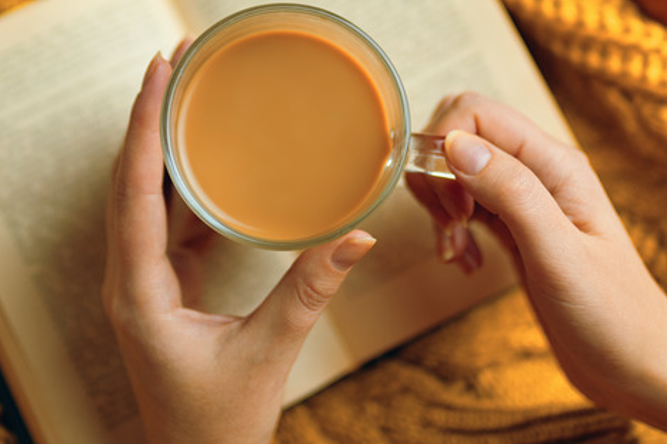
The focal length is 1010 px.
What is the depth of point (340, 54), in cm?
37.5
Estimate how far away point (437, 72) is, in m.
0.44
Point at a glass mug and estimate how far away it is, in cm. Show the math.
Position in the image: (252, 132)
Edge pixels: (163, 106), (443, 154)
Span in pixels = sqrt((443 - 163)**2 + (154 - 106)**2) = 284 px
True span ~ 10.4 cm
Distance = focal length * true span / span in pixels = 1010 * 10.4 / 284 = 37.0 cm
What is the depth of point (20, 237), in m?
0.42
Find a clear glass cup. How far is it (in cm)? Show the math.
Position in the image: (359, 52)
Edge pixels: (170, 86), (442, 143)
Span in pixels = sqrt((442 - 170)**2 + (143 - 86)**2) = 278 px
True span ~ 9.8 cm
Distance = focal length * true span / span in pixels = 1010 * 9.8 / 278 = 35.6 cm
